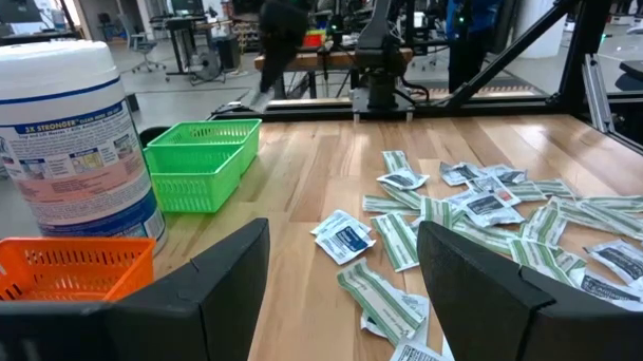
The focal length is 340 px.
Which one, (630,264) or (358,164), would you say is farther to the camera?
(358,164)

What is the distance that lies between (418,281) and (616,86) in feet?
9.27

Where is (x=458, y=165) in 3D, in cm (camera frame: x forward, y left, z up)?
(51.2, -20.5, 2.3)

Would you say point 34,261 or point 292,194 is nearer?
point 34,261

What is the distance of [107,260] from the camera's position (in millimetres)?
310

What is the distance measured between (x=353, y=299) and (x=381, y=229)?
0.10m

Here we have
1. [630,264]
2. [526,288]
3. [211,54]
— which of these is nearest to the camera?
[526,288]

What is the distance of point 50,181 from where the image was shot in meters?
0.28

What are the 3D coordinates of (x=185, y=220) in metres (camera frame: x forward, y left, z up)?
(0.433, 0.173, -0.050)

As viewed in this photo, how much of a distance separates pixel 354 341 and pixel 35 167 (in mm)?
293

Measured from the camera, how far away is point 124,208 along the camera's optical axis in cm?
32.3

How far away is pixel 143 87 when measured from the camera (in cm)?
447.5

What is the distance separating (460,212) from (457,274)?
1.123 ft

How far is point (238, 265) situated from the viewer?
0.07 m

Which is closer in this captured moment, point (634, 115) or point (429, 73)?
point (634, 115)

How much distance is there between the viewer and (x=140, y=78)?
4.82m

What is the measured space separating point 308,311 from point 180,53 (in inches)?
200.57

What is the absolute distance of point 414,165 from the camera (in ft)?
1.74

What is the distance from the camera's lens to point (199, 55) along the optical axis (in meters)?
4.52

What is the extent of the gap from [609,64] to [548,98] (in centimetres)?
335.9

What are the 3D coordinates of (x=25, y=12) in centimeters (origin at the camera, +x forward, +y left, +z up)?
(320.4, 280.7, 159.9)

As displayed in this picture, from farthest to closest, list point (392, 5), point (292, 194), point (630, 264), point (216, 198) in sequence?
point (392, 5) > point (292, 194) > point (216, 198) > point (630, 264)

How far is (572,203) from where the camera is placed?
404mm
